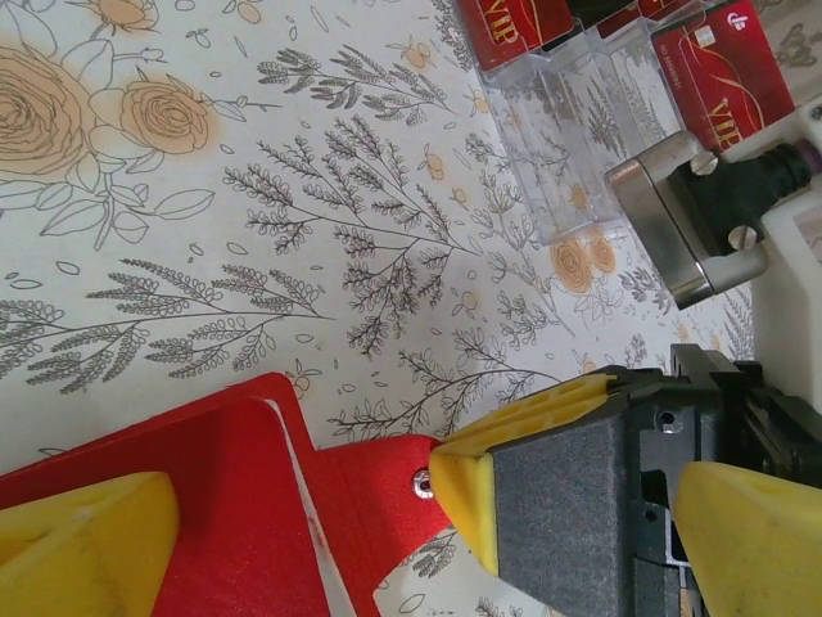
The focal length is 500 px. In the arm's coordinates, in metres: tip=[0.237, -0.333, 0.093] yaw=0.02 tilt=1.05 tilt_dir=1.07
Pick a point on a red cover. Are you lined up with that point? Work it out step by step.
Red cover: at (244, 559)
Going straight down, the gripper lands at: (273, 503)
Error right in the picture ~ -0.005 m
Error up in the picture ~ -0.014 m
Picture right, in the arm's axes = (cos(yaw), sin(yaw)) = (cos(0.02), sin(0.02)) = (1.000, 0.020)
Picture up, in the arm's axes = (-sin(yaw), cos(yaw)) = (-0.020, 1.000)
Move = error right * picture right + error up * picture up = -0.005 * (1.000, 0.020) + (-0.014) * (-0.020, 1.000) = (-0.005, -0.014) m
Goal = tip + move = (0.237, -0.333) + (-0.005, -0.014) = (0.232, -0.347) m
Length of the move = sqrt((-0.005)**2 + (-0.014)**2) = 0.015 m
Lined up (within 0.02 m)? 0.015 < 0.02, so yes
